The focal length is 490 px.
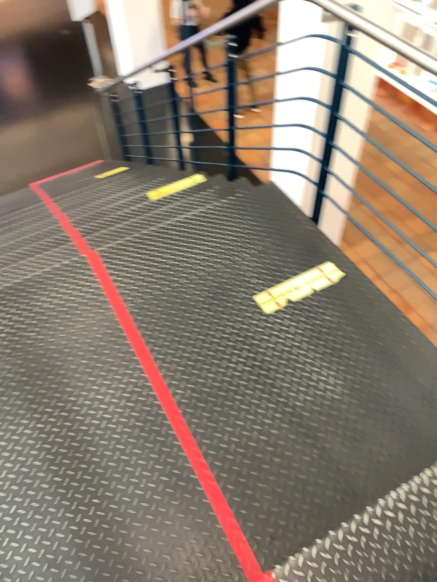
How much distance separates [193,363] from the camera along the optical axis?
6.19 feet

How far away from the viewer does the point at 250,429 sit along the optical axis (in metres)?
1.72

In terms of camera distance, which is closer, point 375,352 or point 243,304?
point 375,352

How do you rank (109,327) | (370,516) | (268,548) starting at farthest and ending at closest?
1. (109,327)
2. (268,548)
3. (370,516)

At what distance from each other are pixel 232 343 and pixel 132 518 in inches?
28.6

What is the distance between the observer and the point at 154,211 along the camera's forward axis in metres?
2.75

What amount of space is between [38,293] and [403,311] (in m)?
1.59

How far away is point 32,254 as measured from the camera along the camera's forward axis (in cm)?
285

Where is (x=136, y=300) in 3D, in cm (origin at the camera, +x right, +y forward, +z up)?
(-35, 210, -7)

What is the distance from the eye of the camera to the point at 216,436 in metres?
1.70

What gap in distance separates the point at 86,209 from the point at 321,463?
2.32 metres

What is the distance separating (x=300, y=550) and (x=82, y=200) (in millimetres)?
2925

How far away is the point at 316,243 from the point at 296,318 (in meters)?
0.42

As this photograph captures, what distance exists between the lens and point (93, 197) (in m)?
3.66

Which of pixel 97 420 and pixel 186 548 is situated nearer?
pixel 186 548

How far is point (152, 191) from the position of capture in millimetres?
3373

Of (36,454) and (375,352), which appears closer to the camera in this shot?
(36,454)

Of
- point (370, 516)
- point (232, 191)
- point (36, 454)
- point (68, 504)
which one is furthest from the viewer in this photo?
point (232, 191)

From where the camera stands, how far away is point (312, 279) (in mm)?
2129

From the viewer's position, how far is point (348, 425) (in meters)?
1.71

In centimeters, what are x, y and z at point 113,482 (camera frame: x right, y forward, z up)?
(-34, 162, -66)

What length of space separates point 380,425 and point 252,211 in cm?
119

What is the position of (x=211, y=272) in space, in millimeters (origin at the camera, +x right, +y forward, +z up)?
(-26, 2182, 55)
